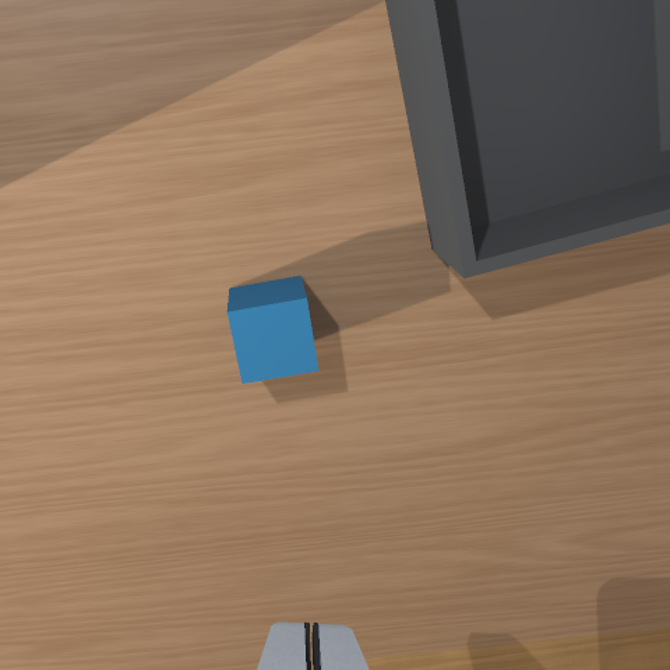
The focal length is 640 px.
how do i move the hand so it points straight at the tray @ (578, 119), left/right and up/down
Right 9.7 centimeters, up 7.0 centimeters.

With depth held fixed, what translation aligns the gripper with the cube @ (271, 330)?
Left 1.0 centimeters, up 0.4 centimeters.

Is pixel (665, 505) to the gripper's left or to its right?
Right.

